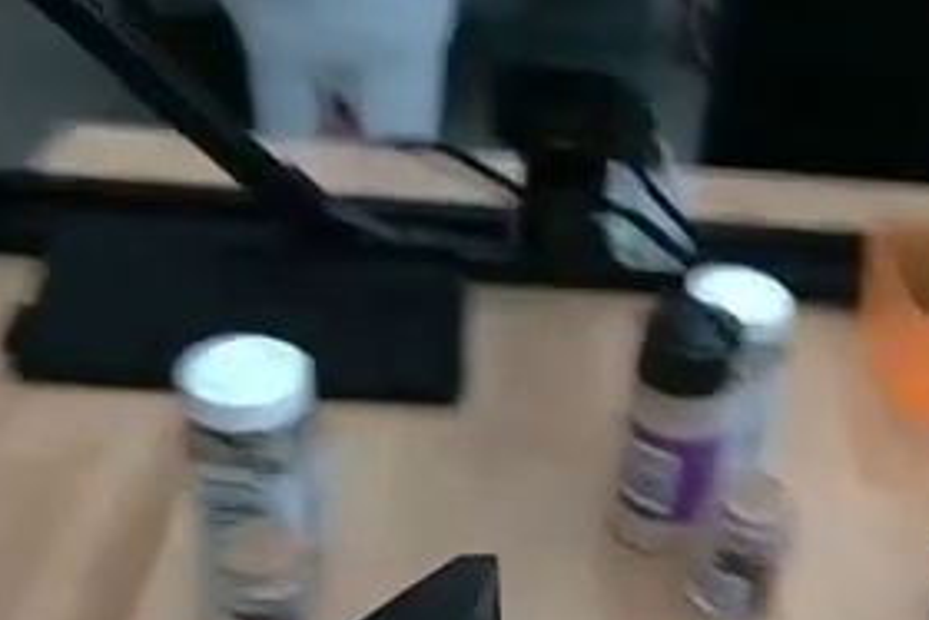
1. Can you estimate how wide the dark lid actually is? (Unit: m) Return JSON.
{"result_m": 0.038}
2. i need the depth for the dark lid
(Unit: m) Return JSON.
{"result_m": 0.440}
